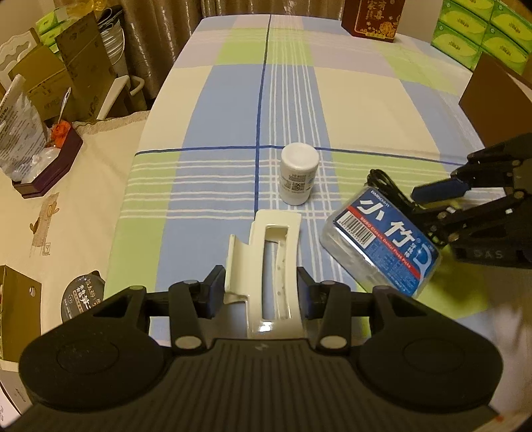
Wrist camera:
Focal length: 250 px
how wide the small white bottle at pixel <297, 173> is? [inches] I'd estimate 1.0 in.
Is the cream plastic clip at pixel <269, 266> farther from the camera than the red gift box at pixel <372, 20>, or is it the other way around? The red gift box sits farther back.
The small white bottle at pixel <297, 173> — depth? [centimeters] It's about 16.6 cm away.
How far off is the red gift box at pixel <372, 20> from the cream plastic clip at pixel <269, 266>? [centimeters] Roughly 50.7 cm in a straight line.
